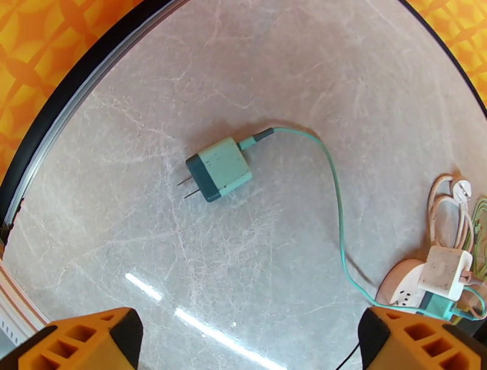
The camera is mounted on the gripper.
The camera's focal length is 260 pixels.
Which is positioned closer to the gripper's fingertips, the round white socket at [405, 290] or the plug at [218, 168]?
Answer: plug
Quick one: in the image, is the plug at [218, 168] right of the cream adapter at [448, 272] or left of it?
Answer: left
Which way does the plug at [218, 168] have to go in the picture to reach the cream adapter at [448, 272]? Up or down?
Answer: down
